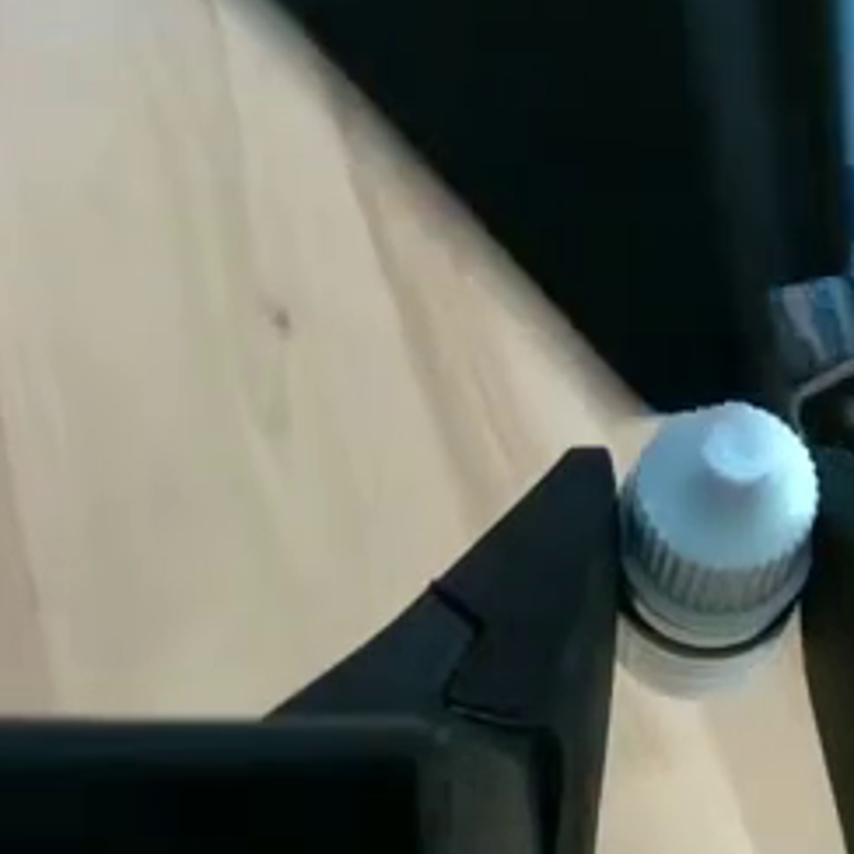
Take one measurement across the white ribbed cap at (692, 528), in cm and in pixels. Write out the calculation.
Real size ~ 1.5 cm
Edges: (624, 528), (813, 528)
Size in pixels = 813 - 624 = 189 px
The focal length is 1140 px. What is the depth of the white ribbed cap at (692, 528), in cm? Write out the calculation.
Distance from the camera = focal length * real size / size in pixels = 1140 * 1.5 / 189 = 9.0 cm
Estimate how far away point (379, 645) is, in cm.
6.7
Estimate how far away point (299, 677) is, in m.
0.243
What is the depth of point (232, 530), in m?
0.250
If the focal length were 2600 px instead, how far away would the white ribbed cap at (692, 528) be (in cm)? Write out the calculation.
Distance from the camera = focal length * real size / size in pixels = 2600 * 1.5 / 189 = 20.6 cm
